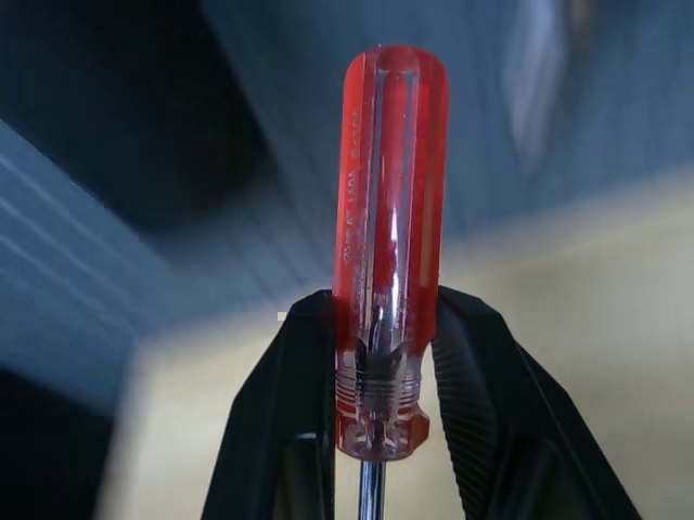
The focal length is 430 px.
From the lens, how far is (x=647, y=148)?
24.2 centimetres

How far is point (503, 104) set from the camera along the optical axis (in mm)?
212

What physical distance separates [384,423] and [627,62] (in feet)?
0.69

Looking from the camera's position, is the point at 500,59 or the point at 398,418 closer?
the point at 398,418

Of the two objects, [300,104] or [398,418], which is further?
[300,104]

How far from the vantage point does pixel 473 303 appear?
0.285ft

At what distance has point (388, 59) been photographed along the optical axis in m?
0.08

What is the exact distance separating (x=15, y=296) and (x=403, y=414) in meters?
0.32

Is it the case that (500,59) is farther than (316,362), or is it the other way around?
(500,59)

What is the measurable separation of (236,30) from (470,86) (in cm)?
10.9

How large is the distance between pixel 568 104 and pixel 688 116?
0.236 ft

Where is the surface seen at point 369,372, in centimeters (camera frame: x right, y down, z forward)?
(0.5, 2.3, 8.8)

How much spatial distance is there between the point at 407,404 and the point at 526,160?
196mm

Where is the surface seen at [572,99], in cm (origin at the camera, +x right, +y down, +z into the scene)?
(11.4, -8.3, 21.3)

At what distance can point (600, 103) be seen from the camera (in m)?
0.22

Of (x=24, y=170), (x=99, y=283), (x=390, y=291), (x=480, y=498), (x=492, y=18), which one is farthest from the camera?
(x=99, y=283)

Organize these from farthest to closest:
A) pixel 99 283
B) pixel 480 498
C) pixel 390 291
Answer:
1. pixel 99 283
2. pixel 390 291
3. pixel 480 498

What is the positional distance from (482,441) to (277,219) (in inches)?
8.36

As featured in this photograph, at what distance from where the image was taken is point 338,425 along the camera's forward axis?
9.2cm

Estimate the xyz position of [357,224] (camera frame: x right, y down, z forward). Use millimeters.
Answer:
(2, -8, 87)

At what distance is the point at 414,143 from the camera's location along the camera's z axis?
84 millimetres

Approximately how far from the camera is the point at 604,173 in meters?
0.25

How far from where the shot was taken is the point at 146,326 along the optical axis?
334 millimetres
